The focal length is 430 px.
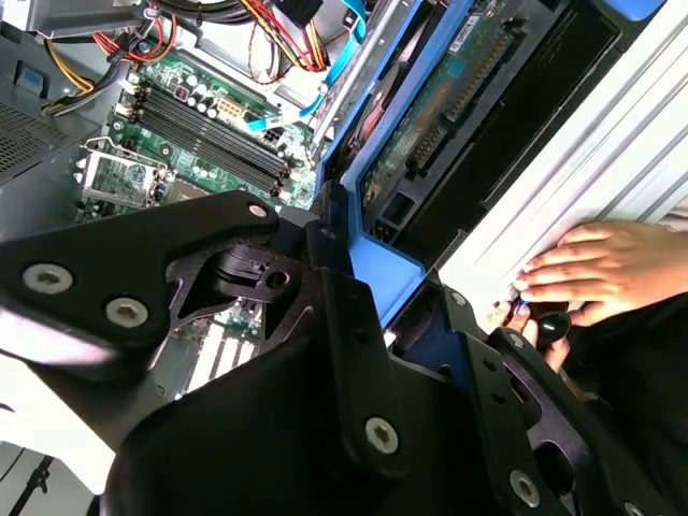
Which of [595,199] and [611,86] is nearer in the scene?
[611,86]

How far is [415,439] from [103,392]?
0.052 metres

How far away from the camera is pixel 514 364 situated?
0.375 ft

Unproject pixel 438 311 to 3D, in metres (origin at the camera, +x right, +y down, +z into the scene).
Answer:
(0.028, 0.016, 0.123)

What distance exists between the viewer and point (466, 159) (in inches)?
4.86

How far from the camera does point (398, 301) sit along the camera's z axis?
138 millimetres

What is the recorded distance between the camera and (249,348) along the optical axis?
0.487 meters

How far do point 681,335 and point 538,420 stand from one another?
0.617 m

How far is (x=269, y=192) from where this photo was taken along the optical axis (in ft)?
1.311

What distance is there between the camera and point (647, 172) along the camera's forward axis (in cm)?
41.4

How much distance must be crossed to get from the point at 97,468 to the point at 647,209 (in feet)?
1.696

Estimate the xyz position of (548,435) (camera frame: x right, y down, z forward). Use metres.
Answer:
(0.049, 0.043, 0.100)

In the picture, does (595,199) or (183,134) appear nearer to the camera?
(183,134)

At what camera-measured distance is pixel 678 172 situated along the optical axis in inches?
16.24

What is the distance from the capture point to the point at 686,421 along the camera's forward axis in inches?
20.31

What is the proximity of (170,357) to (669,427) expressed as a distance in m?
0.597
